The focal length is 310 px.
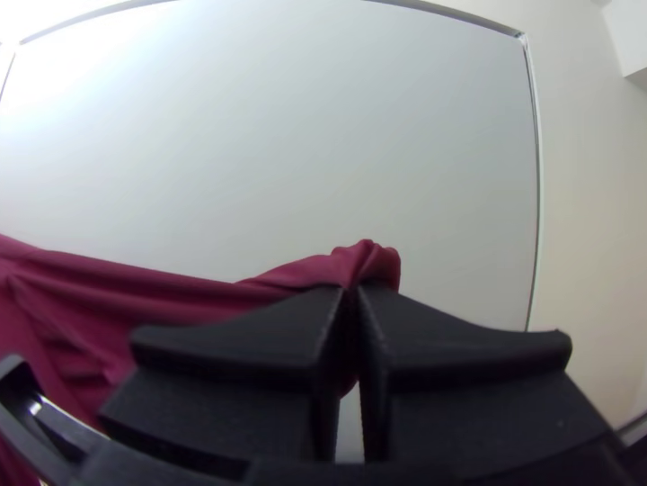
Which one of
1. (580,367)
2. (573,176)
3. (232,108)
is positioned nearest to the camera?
(232,108)

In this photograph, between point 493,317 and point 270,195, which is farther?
point 493,317

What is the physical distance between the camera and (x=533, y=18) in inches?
22.25

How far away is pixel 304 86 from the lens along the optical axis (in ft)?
1.90

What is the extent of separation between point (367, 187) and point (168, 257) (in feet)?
1.48

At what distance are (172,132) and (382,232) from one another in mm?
496

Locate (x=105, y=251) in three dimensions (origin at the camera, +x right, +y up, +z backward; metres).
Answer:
(-0.517, -0.037, -0.598)

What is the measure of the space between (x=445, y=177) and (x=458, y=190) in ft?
0.14

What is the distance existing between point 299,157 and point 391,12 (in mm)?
418

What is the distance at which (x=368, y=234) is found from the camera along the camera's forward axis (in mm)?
631

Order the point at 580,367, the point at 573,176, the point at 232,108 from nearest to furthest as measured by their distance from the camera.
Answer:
the point at 232,108
the point at 573,176
the point at 580,367

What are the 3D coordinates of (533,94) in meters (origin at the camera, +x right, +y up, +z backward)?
(0.546, 0.379, -0.600)

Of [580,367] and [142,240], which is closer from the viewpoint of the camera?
[142,240]

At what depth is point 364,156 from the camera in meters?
0.61

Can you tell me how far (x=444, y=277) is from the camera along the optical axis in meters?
0.66

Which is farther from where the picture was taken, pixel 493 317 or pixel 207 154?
pixel 493 317

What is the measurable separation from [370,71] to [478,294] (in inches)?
22.62

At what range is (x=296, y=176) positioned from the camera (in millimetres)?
604

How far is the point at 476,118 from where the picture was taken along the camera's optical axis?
0.61 metres

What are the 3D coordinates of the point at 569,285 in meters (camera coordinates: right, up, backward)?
(0.689, -0.147, -0.670)

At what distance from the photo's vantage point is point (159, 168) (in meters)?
0.58

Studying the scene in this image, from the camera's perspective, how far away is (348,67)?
1.892 feet

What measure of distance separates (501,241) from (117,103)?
979 millimetres
